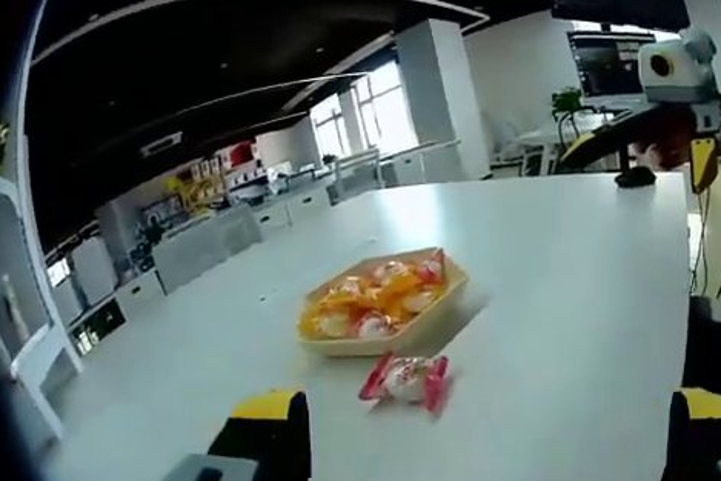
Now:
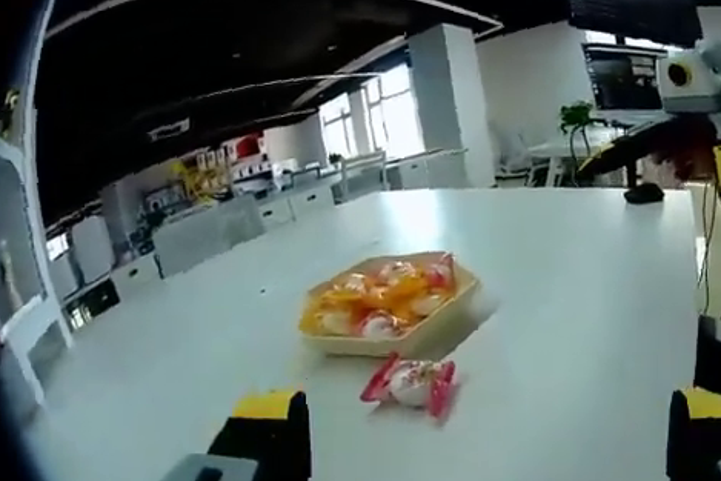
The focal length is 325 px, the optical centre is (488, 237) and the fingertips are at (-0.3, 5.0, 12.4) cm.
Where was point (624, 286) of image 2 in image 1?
[615, 273]
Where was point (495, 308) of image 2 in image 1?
[486, 302]
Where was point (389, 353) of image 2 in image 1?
[383, 352]
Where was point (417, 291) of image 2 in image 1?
[409, 289]
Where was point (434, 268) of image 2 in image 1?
[425, 265]
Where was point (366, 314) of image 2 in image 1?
[362, 315]
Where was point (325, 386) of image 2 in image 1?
[324, 387]
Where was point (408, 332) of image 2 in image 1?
[401, 330]
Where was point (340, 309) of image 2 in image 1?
[337, 312]
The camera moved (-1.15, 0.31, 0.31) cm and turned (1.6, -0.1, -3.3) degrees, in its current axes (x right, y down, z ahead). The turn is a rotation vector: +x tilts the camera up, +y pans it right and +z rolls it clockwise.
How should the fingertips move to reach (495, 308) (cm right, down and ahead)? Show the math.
In image 1: (486, 302)
Lens distortion: too large to triangulate
Depth by eye ≈ 34.1 cm
Right of the camera = (x - centre x) * depth / focal length = (495 - 488) * 34.1 / 325 = 0.7 cm
Down from the camera = (y - centre y) * depth / focal length = (308 - 237) * 34.1 / 325 = 7.4 cm
From the fingertips = (right, down, depth) - fingertips = (0.7, 7.4, 34.1) - (-0.3, 5.0, 12.4) = (1.0, 2.4, 21.7) cm
Between the fingers? no
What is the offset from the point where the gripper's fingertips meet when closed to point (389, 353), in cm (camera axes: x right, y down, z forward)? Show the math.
In image 1: (383, 352)
Lens distortion: too large to triangulate
Depth by eye ≈ 26.2 cm
Right of the camera ≈ -8.7 cm
Down from the camera ≈ 10.2 cm
From the fingertips = (right, down, depth) - fingertips = (-8.7, 10.2, 26.2) - (-0.3, 5.0, 12.4) = (-8.4, 5.2, 13.8) cm
Between the fingers? no
